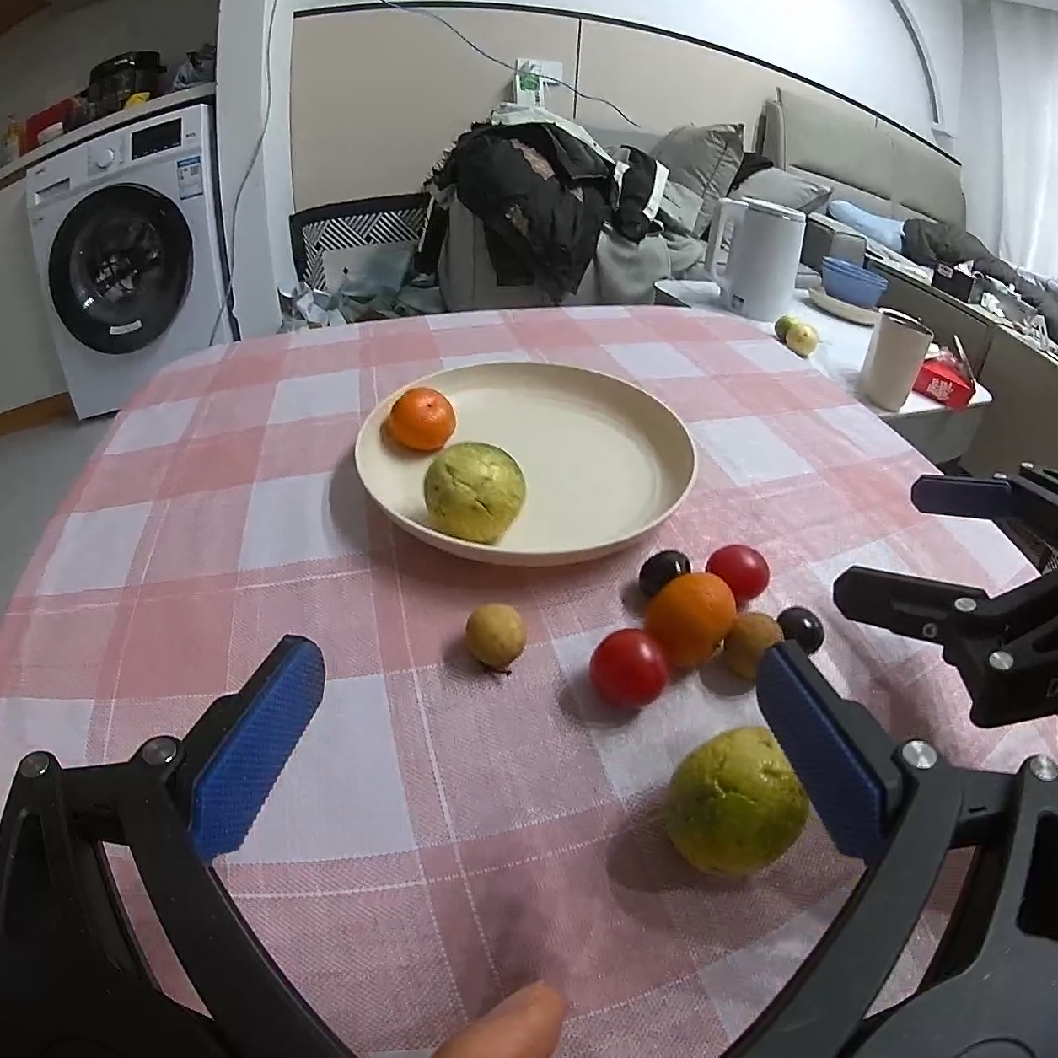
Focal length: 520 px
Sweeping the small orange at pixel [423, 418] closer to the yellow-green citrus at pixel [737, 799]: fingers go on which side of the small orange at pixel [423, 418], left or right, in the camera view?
Left
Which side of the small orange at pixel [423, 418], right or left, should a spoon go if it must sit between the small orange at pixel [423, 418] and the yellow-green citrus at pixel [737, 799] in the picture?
Right
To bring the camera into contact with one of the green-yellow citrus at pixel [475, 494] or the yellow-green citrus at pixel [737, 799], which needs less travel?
The yellow-green citrus
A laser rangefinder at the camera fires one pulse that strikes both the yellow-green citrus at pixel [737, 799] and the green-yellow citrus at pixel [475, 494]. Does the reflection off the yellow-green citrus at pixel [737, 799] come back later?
No
